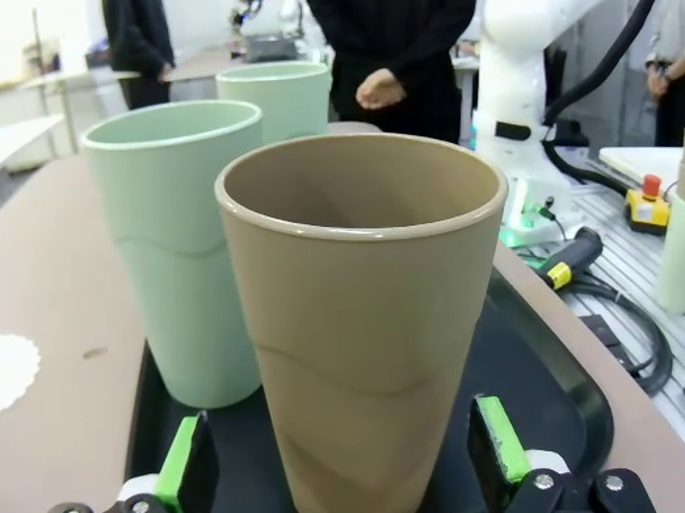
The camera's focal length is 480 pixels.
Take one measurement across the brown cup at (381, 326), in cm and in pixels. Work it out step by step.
Physical size ≈ 7.0 cm
Edge pixels: (256, 356), (483, 302)
Size in the image = √((483 - 256)² + (356 - 302)²) = 233 px
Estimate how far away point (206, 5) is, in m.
4.387
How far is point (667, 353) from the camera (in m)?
0.452
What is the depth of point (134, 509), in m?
0.086
